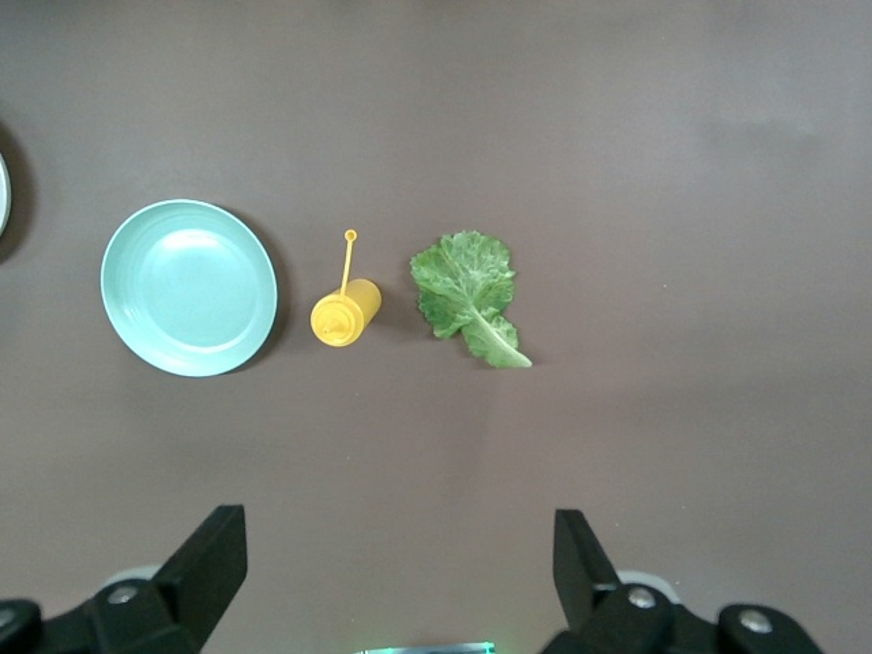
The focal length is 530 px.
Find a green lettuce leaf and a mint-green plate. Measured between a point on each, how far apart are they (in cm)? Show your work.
Green lettuce leaf: at (461, 275), depth ≈ 58.9 cm
Mint-green plate: at (188, 289), depth ≈ 60.6 cm
Difference across the image ≈ 31.4 cm
Depth difference = 60.6 − 58.9 = 1.7 cm
Distance = √(difference across the image² + depth difference²) = √(31.4² + 1.7²) = 31.4 cm
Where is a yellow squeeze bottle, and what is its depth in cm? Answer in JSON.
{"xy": [344, 312], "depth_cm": 46.2}
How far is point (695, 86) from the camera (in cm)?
56.5
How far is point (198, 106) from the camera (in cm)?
57.3
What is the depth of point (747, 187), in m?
0.584
